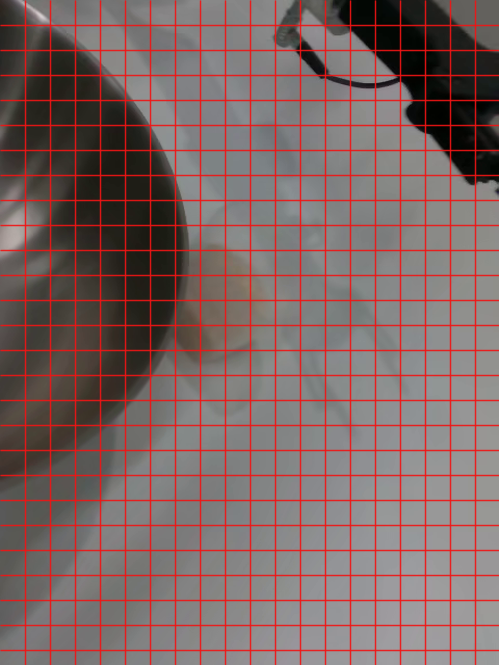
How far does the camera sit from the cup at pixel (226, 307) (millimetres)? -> Estimated at 352 millimetres.
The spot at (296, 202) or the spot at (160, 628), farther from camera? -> The spot at (296, 202), I'd say.
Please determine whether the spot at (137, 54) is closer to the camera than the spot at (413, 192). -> Yes.
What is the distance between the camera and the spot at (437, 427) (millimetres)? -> Somewhere near 457 millimetres.
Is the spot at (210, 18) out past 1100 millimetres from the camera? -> No.
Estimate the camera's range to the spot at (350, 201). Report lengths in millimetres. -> About 514 millimetres.
